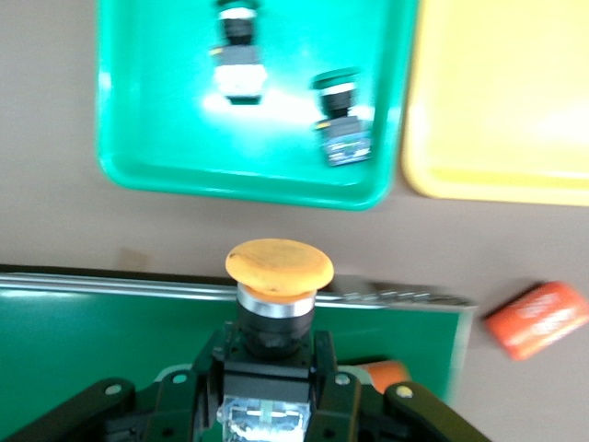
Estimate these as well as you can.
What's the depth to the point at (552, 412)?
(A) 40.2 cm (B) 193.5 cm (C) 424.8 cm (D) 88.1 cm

A

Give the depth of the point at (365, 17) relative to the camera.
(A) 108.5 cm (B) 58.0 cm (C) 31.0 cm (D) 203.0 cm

C

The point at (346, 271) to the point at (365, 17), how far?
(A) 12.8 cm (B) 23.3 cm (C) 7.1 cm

B

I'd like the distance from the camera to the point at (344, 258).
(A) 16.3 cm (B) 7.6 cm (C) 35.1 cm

C

